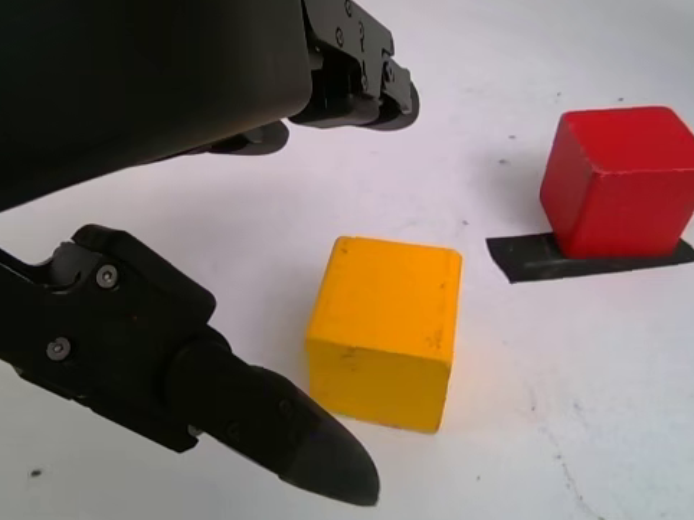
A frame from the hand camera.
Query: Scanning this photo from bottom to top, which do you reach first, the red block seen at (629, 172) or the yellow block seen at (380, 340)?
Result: the yellow block
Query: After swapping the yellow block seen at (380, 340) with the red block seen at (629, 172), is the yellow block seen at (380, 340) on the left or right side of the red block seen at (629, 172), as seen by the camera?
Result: right
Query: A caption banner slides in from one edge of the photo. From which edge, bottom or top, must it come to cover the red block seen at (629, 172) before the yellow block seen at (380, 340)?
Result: top
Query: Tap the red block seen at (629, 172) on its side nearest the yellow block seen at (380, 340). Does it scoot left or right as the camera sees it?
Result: right
